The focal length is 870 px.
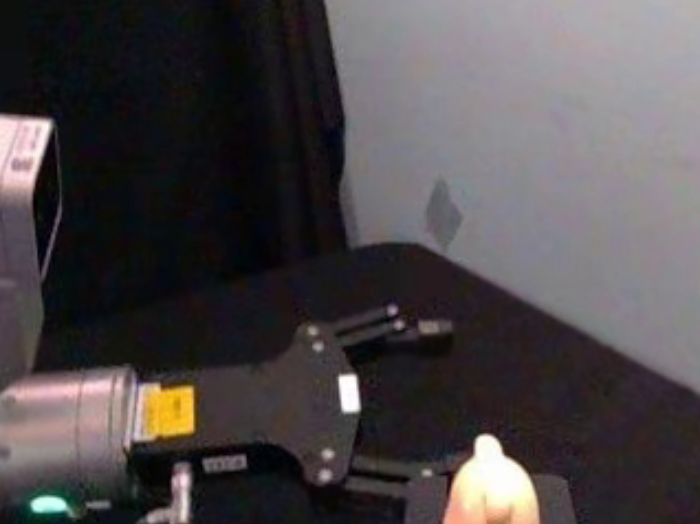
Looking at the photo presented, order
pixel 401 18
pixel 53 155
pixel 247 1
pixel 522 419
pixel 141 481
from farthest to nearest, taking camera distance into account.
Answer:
pixel 247 1 → pixel 401 18 → pixel 522 419 → pixel 141 481 → pixel 53 155

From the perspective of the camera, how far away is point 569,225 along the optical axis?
672 mm

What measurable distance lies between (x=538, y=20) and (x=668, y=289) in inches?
8.74

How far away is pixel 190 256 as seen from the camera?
1.035 metres

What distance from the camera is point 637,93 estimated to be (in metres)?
0.562

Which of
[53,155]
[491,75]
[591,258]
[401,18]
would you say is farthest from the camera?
[401,18]

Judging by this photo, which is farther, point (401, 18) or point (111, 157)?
point (111, 157)

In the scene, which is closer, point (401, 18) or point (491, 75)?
point (491, 75)

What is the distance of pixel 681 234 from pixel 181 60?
0.606m

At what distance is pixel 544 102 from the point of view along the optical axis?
655 millimetres

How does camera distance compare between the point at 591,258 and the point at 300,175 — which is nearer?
the point at 591,258

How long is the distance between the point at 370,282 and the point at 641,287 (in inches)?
11.44

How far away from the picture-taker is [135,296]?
1.024 m

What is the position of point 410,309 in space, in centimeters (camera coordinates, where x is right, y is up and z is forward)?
(5.4, -4.1, 76.4)

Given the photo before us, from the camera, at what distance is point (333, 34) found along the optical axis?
0.955 m

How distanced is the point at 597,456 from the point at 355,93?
1.761ft

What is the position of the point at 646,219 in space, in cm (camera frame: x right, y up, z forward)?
(20.7, 3.0, 58.7)

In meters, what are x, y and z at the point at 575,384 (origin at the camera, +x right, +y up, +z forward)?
(0.162, -0.088, 0.612)

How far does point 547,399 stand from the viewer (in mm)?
600

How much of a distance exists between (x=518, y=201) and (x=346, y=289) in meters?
0.192

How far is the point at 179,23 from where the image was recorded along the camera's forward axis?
95.1 centimetres

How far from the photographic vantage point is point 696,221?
54.4 cm
